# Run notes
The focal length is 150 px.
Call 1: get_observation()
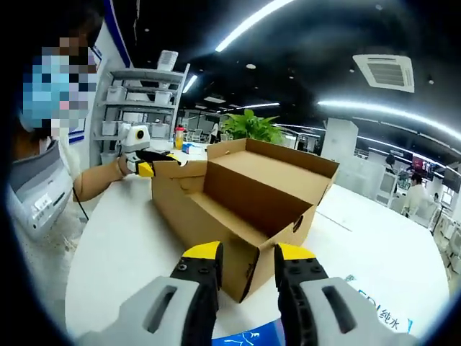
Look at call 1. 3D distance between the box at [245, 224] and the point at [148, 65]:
4.36 m
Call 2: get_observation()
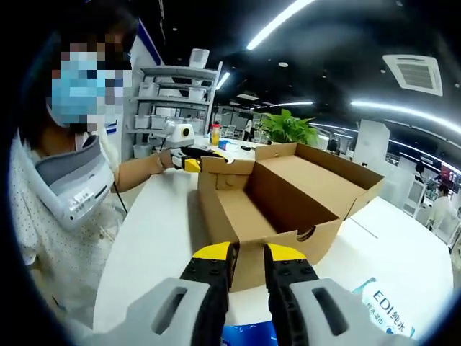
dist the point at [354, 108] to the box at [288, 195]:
5.06 m
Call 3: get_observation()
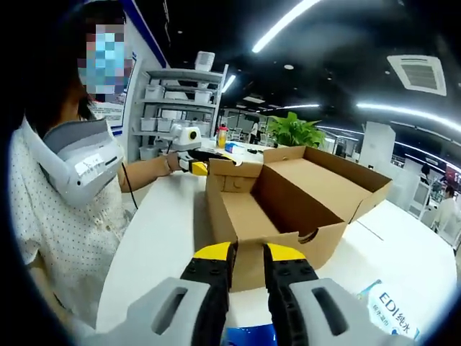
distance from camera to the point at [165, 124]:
2.29 m
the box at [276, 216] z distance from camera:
0.31 m
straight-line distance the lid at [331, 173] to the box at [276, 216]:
0.18 m
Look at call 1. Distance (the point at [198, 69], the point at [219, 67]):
0.65 m
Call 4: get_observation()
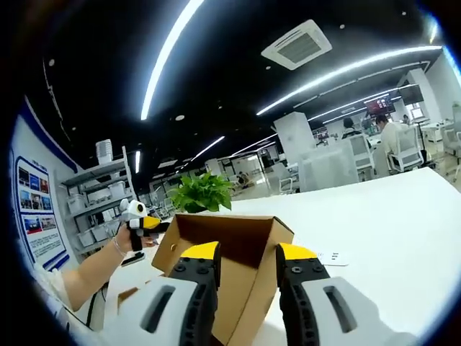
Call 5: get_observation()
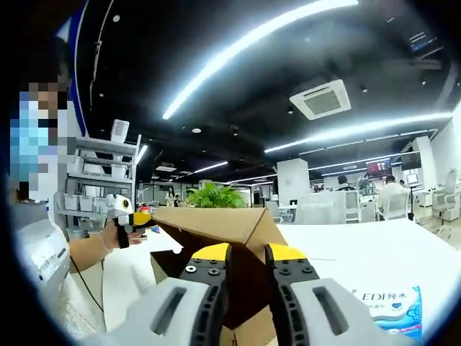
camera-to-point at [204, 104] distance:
2.54 m
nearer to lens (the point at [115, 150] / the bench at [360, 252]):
the bench at [360, 252]
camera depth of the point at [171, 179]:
5.51 m
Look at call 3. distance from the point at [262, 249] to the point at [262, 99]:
5.76 m
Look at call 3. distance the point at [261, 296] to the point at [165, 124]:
2.76 m
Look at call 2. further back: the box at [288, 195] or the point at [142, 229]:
the box at [288, 195]
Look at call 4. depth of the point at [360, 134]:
1.60 m
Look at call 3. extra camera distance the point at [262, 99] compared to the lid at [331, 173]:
4.74 m
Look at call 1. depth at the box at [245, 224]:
0.30 m
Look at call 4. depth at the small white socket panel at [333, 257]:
0.28 m
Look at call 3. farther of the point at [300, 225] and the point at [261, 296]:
the point at [300, 225]
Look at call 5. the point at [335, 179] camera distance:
5.29 m
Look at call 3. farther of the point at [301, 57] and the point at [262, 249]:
the point at [301, 57]
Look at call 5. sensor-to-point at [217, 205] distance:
0.85 m
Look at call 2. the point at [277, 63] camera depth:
2.69 m
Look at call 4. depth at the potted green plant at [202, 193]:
0.73 m
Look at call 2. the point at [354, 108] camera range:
3.40 m
